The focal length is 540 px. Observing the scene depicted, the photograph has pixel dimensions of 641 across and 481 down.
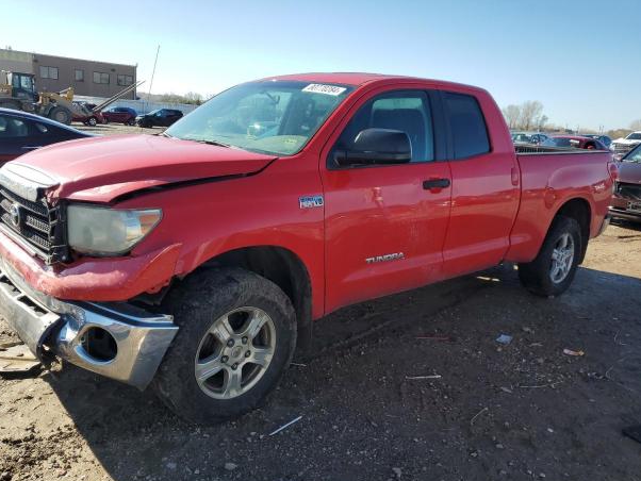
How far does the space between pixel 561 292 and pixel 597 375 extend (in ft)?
5.78

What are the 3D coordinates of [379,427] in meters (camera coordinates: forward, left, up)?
(3.11, -0.34, -1.07)

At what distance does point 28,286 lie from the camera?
2.80 metres

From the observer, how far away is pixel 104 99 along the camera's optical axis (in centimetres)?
5834

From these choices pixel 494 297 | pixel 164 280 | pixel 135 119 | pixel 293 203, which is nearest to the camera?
pixel 164 280

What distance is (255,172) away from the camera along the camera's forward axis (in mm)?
2935

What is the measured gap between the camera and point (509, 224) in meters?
4.62

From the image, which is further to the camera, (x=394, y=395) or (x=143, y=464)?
(x=394, y=395)

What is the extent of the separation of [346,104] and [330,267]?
104 centimetres

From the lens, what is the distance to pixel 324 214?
3.17 m

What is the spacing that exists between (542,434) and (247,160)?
7.68 feet

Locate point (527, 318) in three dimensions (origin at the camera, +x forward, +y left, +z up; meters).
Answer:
(5.03, -1.92, -0.73)

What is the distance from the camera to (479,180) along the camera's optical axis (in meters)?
4.20

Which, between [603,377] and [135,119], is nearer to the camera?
[603,377]

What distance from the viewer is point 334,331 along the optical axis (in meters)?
4.40

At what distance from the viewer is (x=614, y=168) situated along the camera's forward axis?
587 cm

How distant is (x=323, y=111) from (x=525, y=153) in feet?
7.34

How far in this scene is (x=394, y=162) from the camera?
337cm

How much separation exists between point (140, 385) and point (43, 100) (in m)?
33.5

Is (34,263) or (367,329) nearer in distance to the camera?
(34,263)

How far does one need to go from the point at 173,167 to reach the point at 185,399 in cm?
119

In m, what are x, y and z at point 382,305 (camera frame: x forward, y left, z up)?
(5.04, -0.58, -0.61)

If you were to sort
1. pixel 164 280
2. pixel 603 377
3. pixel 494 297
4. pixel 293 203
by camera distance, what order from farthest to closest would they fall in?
pixel 494 297, pixel 603 377, pixel 293 203, pixel 164 280
